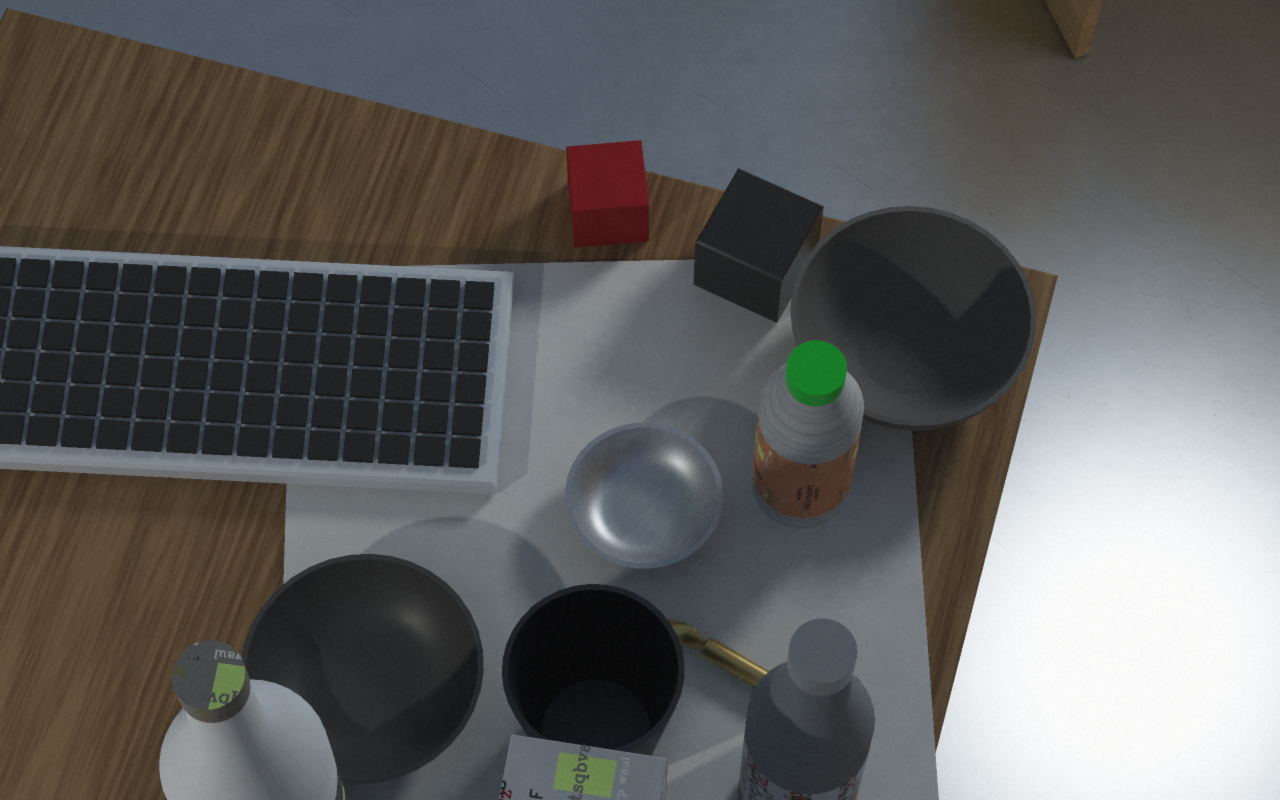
Judging by eye, the bowl located at (372, 660) is 4.7ft from the camera.
From the lens, the cube located at (608, 193) is about 5.0ft away.
Pixel (432, 347) appears at a camera distance of 4.9ft.
The distance separating the cube located at (608, 193) and the bottle located at (808, 721) is roughly 1.3ft.
